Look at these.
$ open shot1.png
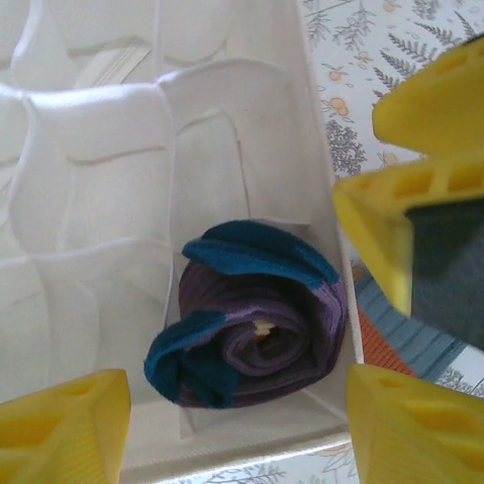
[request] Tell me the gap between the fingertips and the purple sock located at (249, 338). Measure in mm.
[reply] approx. 81 millimetres
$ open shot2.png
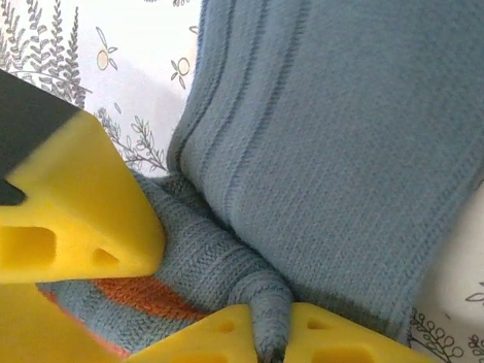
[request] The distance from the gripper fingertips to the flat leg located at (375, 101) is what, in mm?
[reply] approx. 56 millimetres
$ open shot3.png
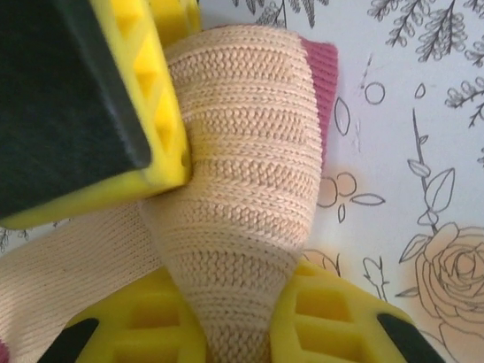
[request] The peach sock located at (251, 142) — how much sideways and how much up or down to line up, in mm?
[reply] right by 2 millimetres and up by 42 millimetres
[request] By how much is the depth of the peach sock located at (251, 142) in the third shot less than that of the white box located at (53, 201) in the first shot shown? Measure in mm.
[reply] 180 millimetres
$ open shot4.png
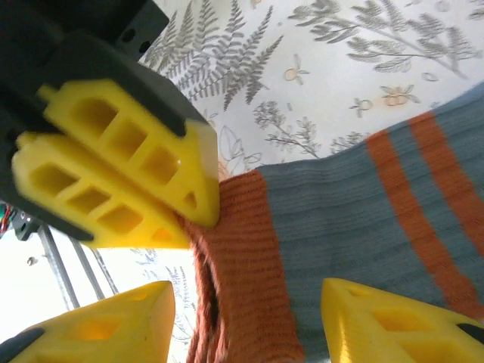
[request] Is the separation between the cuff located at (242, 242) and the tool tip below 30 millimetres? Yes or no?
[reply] yes
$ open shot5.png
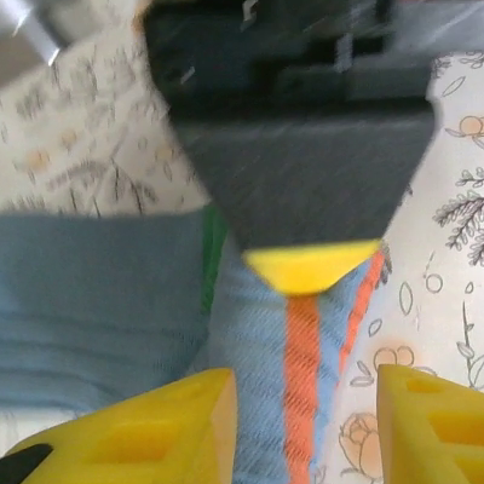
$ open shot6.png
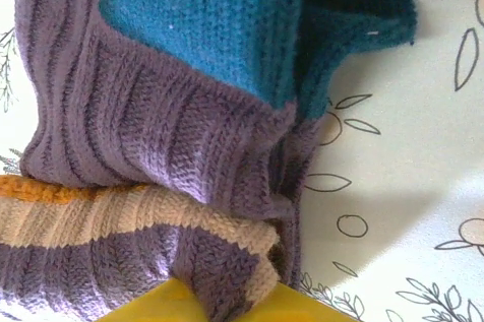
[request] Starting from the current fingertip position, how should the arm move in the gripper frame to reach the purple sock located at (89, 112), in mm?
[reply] left by 28 millimetres, up by 42 millimetres and forward by 10 millimetres
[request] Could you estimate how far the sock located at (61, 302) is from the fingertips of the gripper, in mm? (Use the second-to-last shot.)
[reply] approx. 122 millimetres
